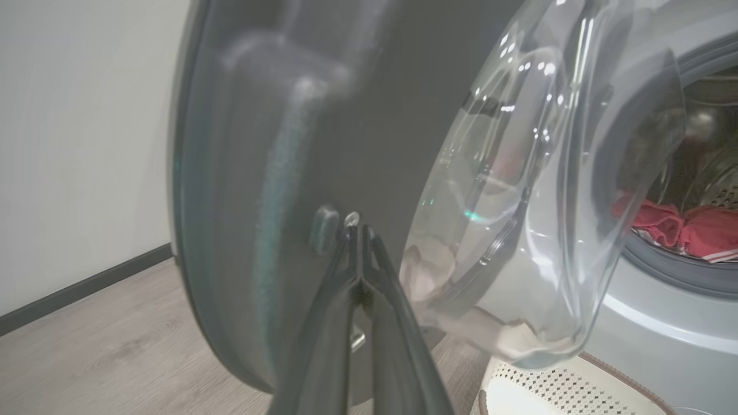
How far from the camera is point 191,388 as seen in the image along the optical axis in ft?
1.727

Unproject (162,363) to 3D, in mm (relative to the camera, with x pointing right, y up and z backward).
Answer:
(-417, -291, -553)

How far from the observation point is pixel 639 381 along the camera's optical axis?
1.571ft

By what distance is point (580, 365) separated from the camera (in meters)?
0.494

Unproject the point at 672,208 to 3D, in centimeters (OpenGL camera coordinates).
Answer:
(50.8, 1.8, -45.0)

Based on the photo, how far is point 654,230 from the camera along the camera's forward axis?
0.460m

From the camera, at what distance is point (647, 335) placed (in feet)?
1.449

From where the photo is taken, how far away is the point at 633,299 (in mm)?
450

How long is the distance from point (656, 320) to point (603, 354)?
114mm

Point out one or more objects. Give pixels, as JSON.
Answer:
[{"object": "dark baseboard", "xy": [80, 287]}]

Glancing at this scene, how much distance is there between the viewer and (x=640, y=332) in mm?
447

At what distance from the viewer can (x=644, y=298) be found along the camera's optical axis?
17.30 inches
